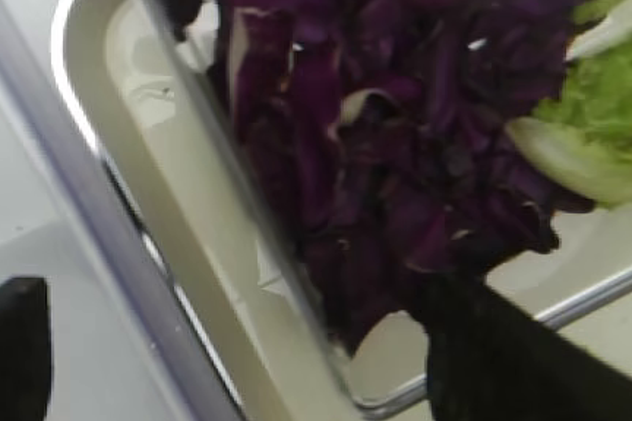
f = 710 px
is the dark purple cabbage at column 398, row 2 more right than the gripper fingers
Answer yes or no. yes
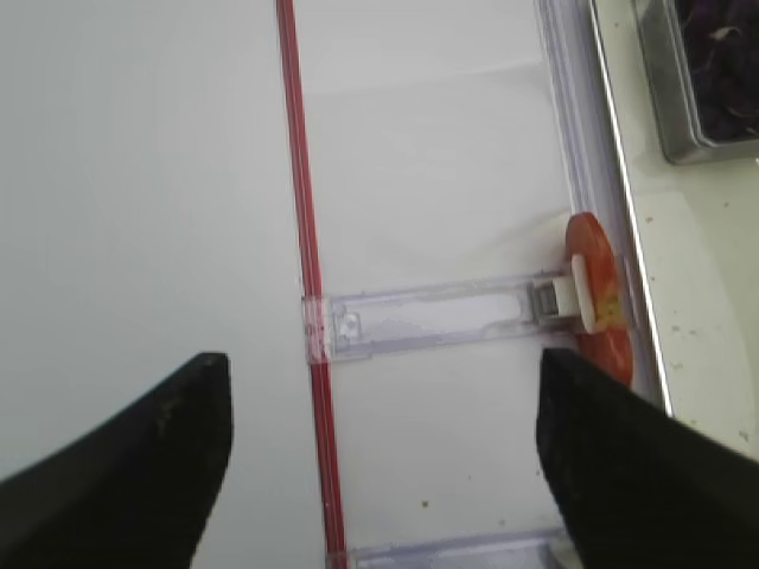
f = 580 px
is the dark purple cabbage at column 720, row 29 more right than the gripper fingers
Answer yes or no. yes
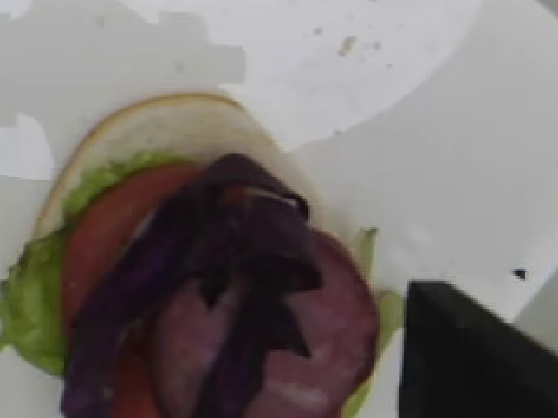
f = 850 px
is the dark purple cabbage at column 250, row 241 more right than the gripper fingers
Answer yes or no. yes
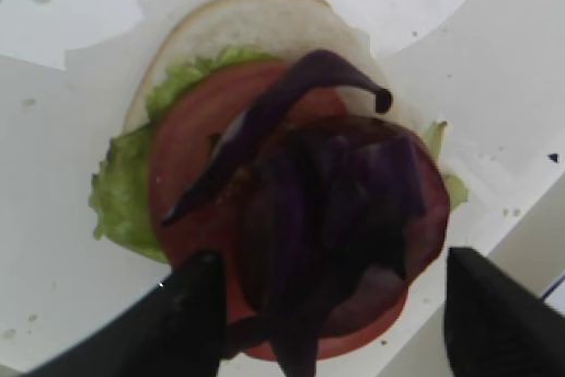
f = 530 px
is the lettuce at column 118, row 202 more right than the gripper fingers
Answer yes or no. no
